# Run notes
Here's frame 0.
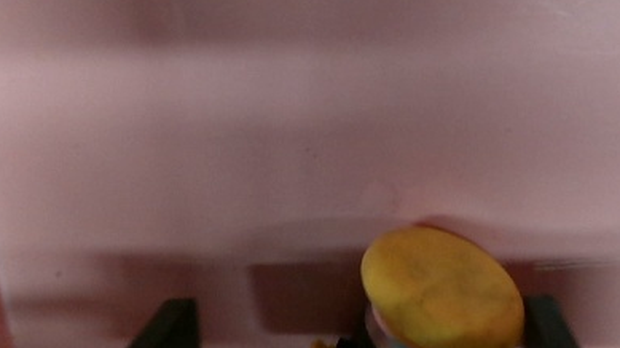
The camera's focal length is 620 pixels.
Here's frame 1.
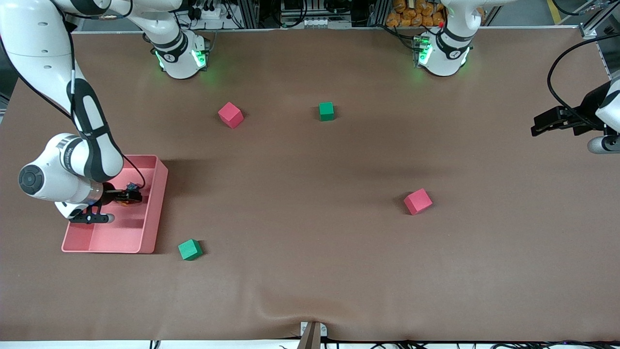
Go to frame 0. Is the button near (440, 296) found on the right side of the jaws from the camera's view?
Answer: yes
